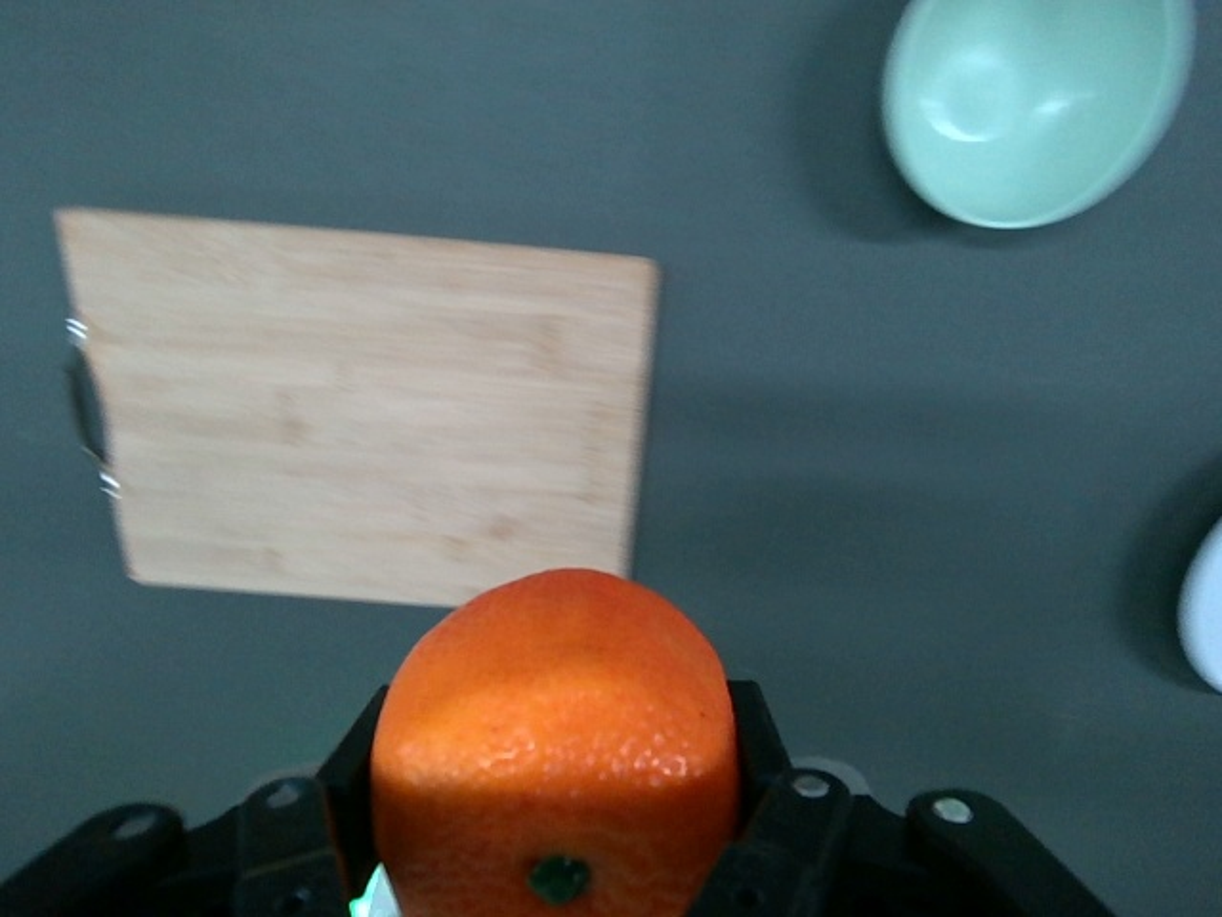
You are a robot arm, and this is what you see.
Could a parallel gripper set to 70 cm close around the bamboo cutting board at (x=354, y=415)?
Yes.
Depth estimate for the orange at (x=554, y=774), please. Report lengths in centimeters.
10.7 cm.
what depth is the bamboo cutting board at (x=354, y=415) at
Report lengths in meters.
0.451 m.
